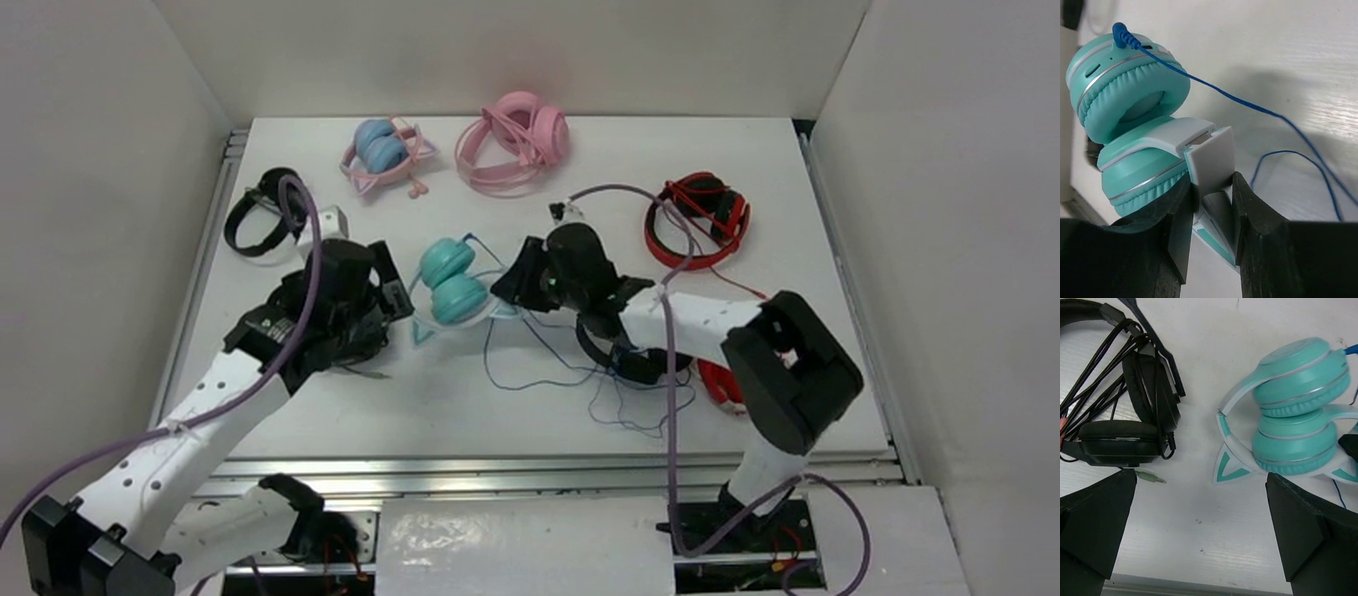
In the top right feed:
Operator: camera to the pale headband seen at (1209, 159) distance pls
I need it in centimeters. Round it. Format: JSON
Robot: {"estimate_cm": 12}
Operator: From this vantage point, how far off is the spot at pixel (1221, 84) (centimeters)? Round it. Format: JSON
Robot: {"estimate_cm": 26}
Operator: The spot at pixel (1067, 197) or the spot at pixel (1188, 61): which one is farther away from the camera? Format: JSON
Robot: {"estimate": "spot at pixel (1067, 197)"}
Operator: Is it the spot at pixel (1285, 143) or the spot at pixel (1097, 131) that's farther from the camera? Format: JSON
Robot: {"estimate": "spot at pixel (1285, 143)"}
